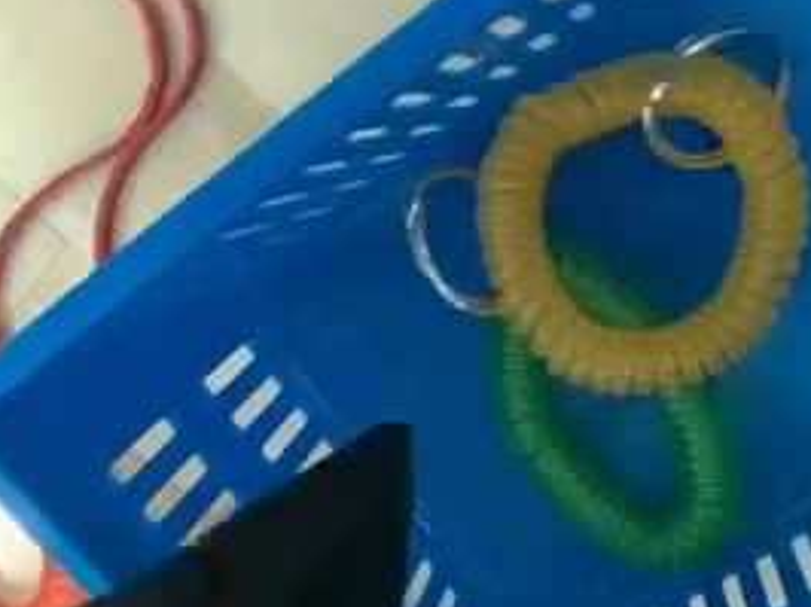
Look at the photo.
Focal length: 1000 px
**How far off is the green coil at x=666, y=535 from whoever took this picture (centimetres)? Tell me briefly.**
Relative to the camera, the green coil at x=666, y=535 sits at a depth of 17.4 cm.

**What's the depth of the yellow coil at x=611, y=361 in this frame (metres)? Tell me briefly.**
From the viewpoint of this photo, the yellow coil at x=611, y=361 is 0.152 m away.

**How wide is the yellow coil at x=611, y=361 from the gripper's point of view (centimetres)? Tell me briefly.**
The width across the yellow coil at x=611, y=361 works out to 4.8 cm.

